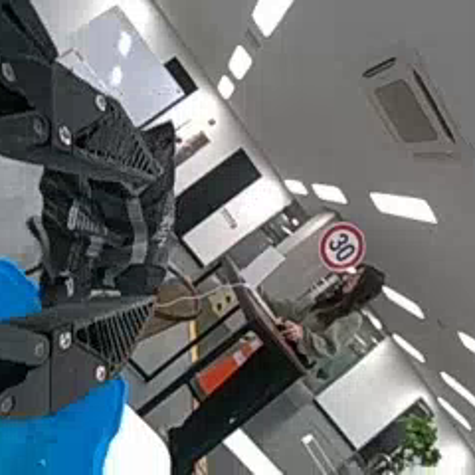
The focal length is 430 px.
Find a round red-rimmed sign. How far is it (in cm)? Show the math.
Pixel: (343, 238)
Edge pixels: (342, 224), (342, 270)
Span in the image = 270 − 224 = 46 px
True span ≈ 43.4 cm
Distance from the camera = focal length × true span ÷ span in the image = 430 × 43.4 ÷ 46 = 405.7 cm
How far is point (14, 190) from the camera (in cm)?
311.3
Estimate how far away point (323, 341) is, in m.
2.41
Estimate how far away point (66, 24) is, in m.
5.67
